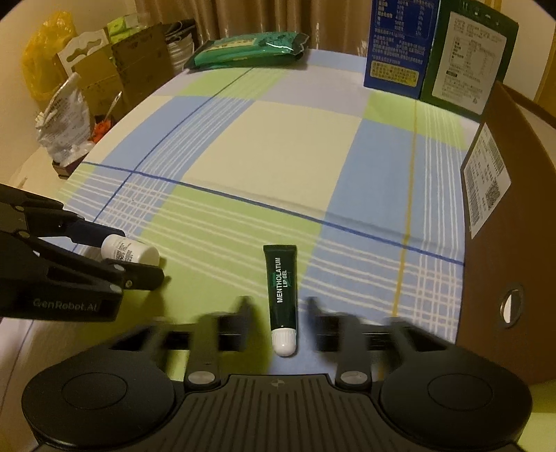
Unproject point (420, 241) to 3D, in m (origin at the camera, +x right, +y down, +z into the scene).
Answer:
(0.117, 0.000, 0.189)

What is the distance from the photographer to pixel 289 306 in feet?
0.501

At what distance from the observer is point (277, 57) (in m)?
0.370

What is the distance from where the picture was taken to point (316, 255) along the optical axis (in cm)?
18.9

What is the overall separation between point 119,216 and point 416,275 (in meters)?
0.269

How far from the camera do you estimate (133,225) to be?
0.705 ft

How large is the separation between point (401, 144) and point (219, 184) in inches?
8.01

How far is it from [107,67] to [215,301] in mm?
1030

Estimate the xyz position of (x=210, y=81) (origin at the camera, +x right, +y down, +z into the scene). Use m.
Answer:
(-0.111, -0.271, 0.370)

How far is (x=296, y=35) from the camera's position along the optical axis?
393 millimetres

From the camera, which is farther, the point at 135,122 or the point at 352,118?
the point at 135,122

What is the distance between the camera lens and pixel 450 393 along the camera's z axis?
4.4cm

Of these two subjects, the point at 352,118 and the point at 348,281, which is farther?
the point at 352,118

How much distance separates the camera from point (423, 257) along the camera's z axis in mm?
182

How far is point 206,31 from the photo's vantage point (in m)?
1.042

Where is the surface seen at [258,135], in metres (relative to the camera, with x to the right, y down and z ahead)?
(-0.020, -0.117, 0.272)

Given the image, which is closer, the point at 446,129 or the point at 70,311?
the point at 70,311

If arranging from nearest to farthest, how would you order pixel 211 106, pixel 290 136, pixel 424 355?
pixel 424 355
pixel 290 136
pixel 211 106

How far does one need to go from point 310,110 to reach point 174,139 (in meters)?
0.171

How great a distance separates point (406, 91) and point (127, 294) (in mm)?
437

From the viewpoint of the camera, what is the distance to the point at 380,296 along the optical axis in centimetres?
16.8

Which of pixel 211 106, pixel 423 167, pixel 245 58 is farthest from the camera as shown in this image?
pixel 245 58

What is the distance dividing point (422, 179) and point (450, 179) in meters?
0.039
